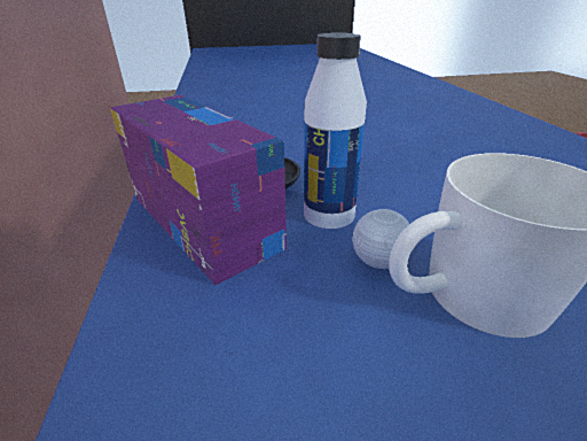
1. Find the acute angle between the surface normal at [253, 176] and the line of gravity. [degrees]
90 deg
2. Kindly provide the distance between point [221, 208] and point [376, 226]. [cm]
10.3 cm
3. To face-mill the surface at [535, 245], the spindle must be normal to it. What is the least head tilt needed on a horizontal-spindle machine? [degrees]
2 deg
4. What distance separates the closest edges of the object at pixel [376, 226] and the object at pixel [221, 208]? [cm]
5.0 cm
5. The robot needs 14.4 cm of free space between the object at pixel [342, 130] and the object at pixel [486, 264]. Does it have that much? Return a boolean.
false
